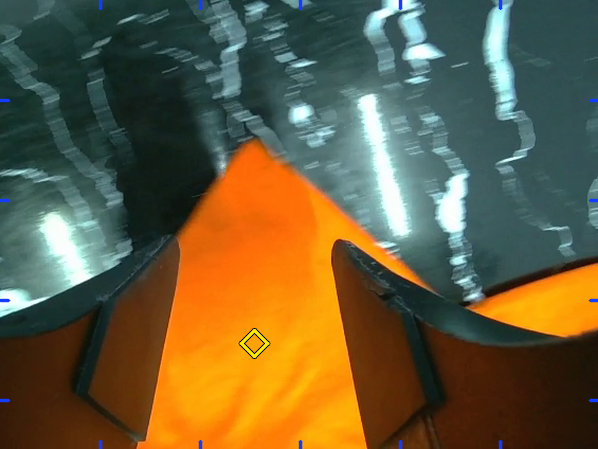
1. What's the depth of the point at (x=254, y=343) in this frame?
In this image, the depth of the point at (x=254, y=343) is roughly 17.8cm.
